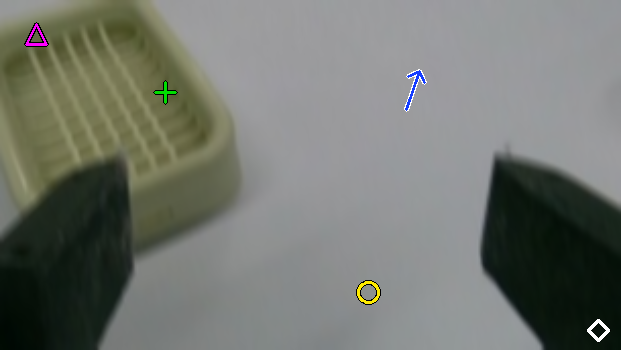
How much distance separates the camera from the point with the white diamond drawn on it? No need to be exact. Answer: 77 millimetres
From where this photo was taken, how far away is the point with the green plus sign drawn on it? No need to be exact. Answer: 221 millimetres
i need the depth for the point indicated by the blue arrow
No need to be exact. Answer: 267 millimetres
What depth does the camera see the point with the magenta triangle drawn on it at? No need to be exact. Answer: 226 millimetres
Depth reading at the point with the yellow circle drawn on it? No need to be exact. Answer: 191 millimetres
